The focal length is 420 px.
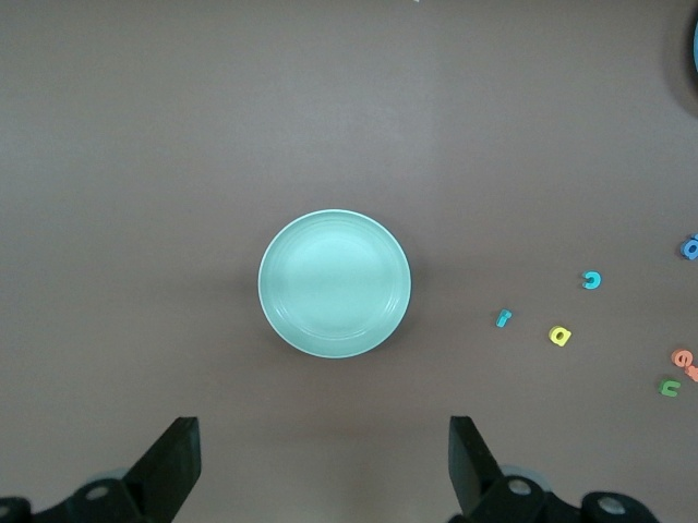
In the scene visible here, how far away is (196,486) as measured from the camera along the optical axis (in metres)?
0.628

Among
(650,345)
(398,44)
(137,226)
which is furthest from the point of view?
(650,345)

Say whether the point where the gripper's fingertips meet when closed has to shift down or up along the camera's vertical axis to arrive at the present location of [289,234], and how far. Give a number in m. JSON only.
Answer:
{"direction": "up", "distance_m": 0.103}

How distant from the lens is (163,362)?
0.592 meters

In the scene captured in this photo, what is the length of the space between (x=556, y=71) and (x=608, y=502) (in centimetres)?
56.6

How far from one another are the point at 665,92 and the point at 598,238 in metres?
0.201

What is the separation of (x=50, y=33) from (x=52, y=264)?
11.35 inches

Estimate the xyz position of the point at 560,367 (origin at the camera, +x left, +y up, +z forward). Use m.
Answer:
(-0.299, -0.146, 0.605)

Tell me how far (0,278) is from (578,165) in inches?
31.01

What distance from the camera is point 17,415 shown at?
60.2 centimetres

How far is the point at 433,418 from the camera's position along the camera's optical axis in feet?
2.019

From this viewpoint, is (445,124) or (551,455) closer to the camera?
(445,124)

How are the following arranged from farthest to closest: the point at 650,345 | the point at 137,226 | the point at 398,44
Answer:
the point at 650,345 → the point at 137,226 → the point at 398,44

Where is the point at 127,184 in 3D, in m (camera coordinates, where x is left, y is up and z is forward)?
(0.293, 0.106, 0.547)

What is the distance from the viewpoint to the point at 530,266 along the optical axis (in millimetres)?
577

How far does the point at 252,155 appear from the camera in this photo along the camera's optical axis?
54.3cm

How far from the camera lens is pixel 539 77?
53.3 cm

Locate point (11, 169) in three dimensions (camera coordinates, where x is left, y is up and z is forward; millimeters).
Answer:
(439, 125, 540)

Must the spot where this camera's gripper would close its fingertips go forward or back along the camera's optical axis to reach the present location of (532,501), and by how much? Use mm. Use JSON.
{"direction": "back", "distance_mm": 66}

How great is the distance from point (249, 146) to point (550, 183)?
1.303 feet

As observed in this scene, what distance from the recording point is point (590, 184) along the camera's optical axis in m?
0.558

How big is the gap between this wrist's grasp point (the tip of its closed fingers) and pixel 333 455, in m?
0.509

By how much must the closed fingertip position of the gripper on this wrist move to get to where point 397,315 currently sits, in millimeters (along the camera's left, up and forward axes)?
(-70, -3, 397)

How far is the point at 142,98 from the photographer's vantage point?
52.7cm

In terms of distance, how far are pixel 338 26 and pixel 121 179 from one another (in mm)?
337

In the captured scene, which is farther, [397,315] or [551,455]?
[551,455]

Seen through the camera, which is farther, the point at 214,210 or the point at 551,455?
the point at 551,455
